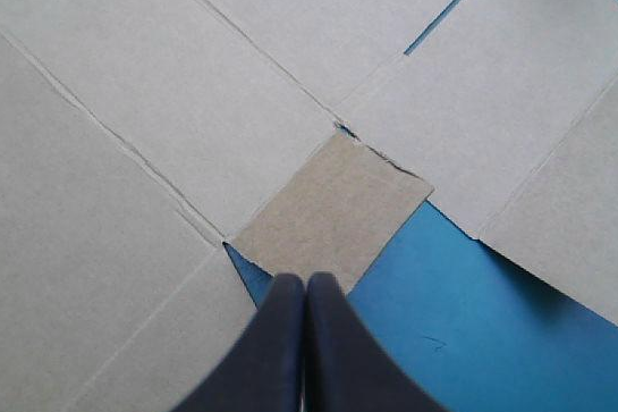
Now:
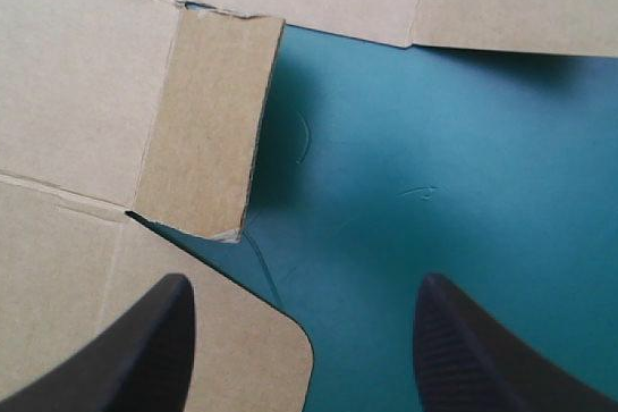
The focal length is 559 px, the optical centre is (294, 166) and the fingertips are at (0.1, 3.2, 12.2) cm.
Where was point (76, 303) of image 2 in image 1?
[147, 288]
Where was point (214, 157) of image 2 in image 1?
[335, 245]
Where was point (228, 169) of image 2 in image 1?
[346, 260]
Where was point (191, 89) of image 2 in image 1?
[327, 187]
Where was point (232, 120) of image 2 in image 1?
[363, 229]
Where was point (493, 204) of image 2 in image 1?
[479, 378]
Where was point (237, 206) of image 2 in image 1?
[344, 288]
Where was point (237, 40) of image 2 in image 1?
[386, 179]
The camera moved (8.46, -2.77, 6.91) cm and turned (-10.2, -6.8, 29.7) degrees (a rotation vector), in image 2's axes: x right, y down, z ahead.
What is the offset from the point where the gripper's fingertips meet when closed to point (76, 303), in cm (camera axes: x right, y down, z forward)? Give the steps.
In image 1: (147, 288)
Lens distortion: small
Without the rotation = (147, 288) rotated by (10.2, 6.8, -29.7) degrees = (268, 227)
Shift in x = 268 - 76 = 192 px
Pixels from centre = 268 - 294 = -26 px
Depth = (focal length · move right - pixels from centre · move ahead) / shift = (559 · 8.46 - (-26) · 6.91) / 192 = (4729.14 - (-179.66)) / 192 = 4908.8 / 192 = 25.6 cm
Right of the camera = (x - centre x) · depth / focal length = (76 - 294) · 25.6 / 559 = -10.0 cm
Down from the camera = (y - centre y) · depth / focal length = (303 - 166) · 25.6 / 559 = 6.3 cm
Offset = (right, down, depth) - fingertips = (-10.0, 6.3, 25.6) - (0.1, 3.2, 12.2) = (-10.1, 3.1, 13.4) cm
Is that point where the fingertips would close? no
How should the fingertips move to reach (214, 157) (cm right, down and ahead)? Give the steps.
In image 1: (335, 245)
Lens distortion: small
Without the rotation = (335, 245) rotated by (10.2, 6.8, -29.7) degrees = (408, 102)
Shift in x = 408 - 214 = 194 px
Pixels from centre = 408 - 294 = 114 px
Depth = (focal length · move right - pixels from centre · move ahead) / shift = (559 · 8.46 - 114 · 6.91) / 194 = (4729.14 - 787.74) / 194 = 3941.4 / 194 = 20.3 cm
Right of the camera = (x - centre x) · depth / focal length = (214 - 294) · 20.3 / 559 = -2.9 cm
Down from the camera = (y - centre y) · depth / focal length = (157 - 166) · 20.3 / 559 = -0.3 cm
Offset = (right, down, depth) - fingertips = (-2.9, -0.3, 20.3) - (0.1, 3.2, 12.2) = (-3.0, -3.5, 8.1) cm
Is that point where the fingertips would close? no
